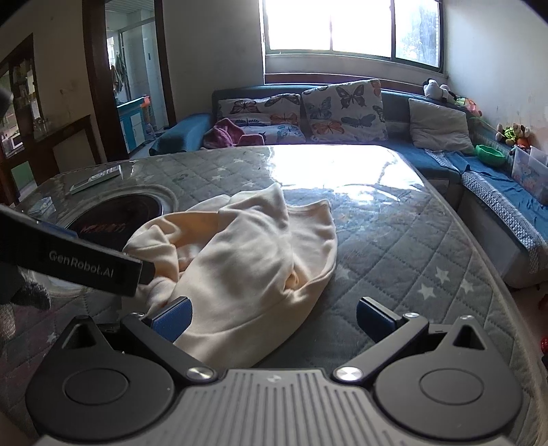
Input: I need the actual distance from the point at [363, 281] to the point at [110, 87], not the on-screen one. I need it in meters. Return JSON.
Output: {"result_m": 2.78}
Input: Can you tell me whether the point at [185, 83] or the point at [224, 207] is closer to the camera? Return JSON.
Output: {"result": "point at [224, 207]"}
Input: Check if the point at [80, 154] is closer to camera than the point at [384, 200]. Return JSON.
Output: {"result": false}
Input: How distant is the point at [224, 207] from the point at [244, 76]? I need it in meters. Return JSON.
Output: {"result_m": 1.83}
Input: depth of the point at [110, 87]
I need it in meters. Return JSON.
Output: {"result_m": 1.81}
